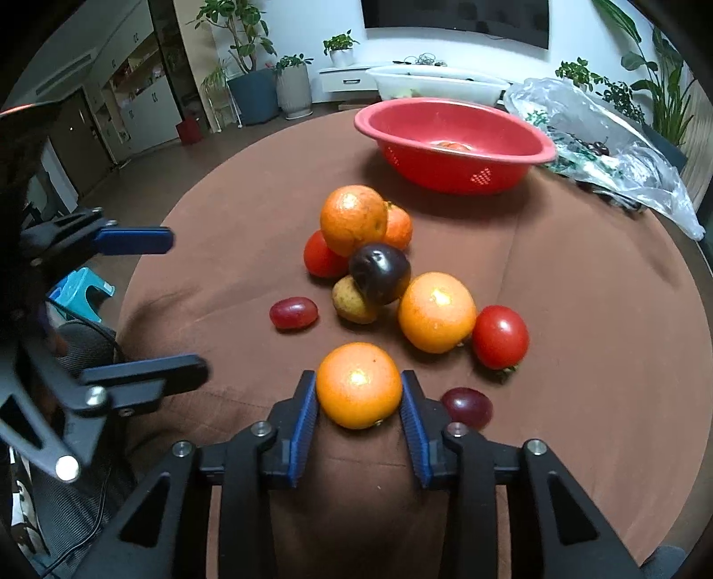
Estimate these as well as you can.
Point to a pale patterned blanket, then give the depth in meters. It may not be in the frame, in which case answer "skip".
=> skip
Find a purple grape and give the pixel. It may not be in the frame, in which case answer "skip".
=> <467, 408>
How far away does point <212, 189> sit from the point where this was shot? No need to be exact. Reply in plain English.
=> Seen from the camera, point <212, 189> lies at a depth of 0.28 metres.
